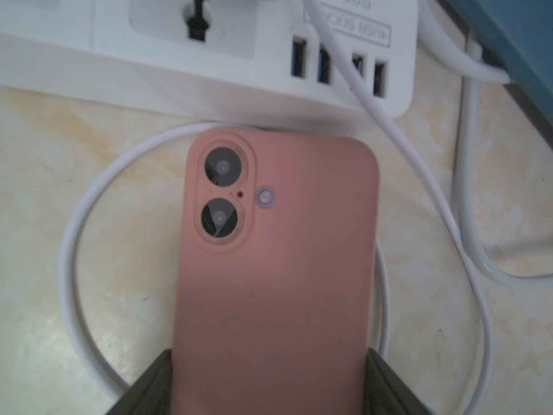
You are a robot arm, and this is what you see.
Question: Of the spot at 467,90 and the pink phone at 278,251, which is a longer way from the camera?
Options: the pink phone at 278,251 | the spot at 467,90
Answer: the spot at 467,90

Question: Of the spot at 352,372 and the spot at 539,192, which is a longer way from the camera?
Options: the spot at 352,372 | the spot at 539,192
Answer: the spot at 539,192

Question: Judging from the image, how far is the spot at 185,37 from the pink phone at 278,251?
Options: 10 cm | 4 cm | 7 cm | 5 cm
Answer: 7 cm

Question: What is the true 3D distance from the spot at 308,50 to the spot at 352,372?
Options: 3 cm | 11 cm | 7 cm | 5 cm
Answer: 11 cm

